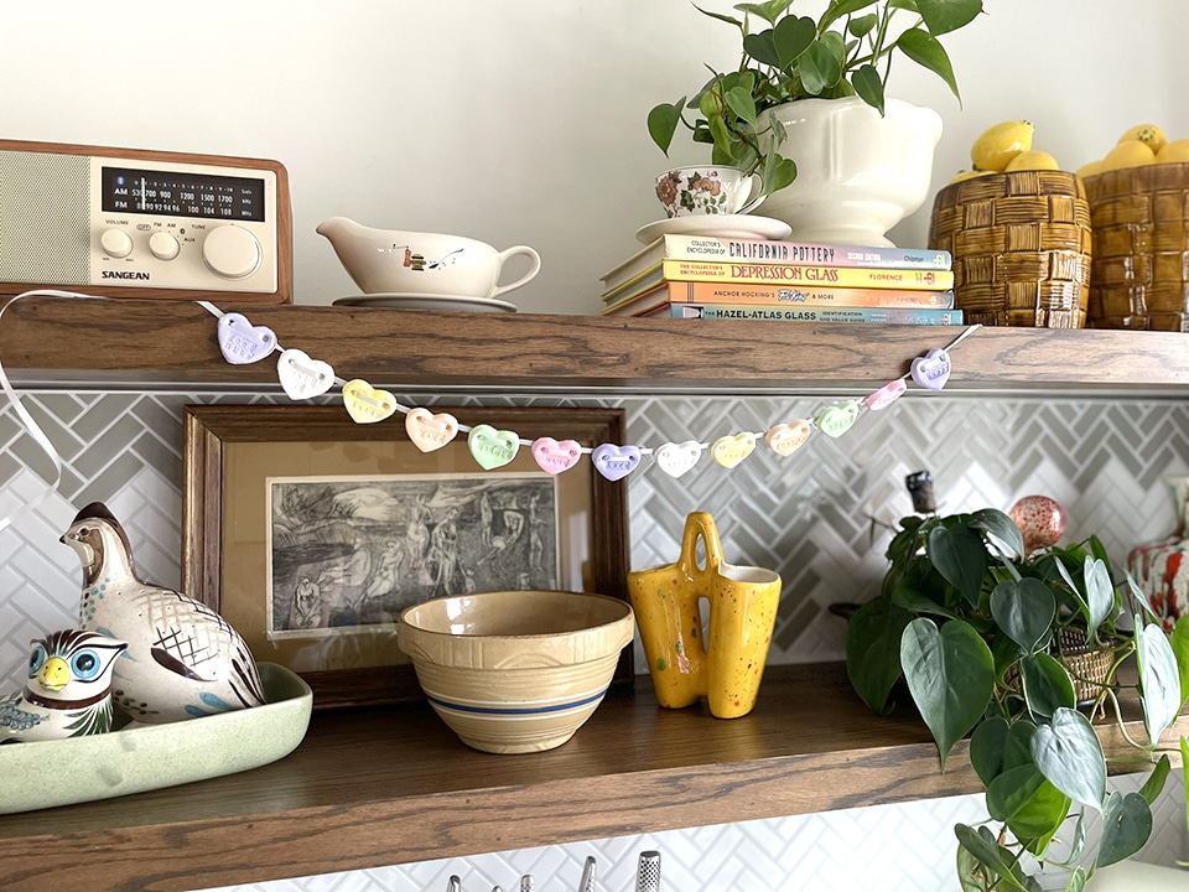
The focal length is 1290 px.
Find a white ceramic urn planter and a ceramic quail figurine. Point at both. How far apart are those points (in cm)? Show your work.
White ceramic urn planter: at (853, 167), depth ≈ 120.9 cm
Ceramic quail figurine: at (159, 633), depth ≈ 106.0 cm
Difference across the image ≈ 73.2 cm
Depth difference = 120.9 − 106.0 = 14.9 cm
Total distance = √(difference across the image² + depth difference²) = √(73.2² + 14.9²) = 74.7 cm
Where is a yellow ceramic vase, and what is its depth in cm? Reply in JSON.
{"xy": [727, 625], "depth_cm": 119.6}
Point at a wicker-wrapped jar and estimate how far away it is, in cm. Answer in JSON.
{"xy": [1017, 248], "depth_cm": 125.0}
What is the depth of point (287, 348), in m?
1.024
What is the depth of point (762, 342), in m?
1.109
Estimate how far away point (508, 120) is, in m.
1.345
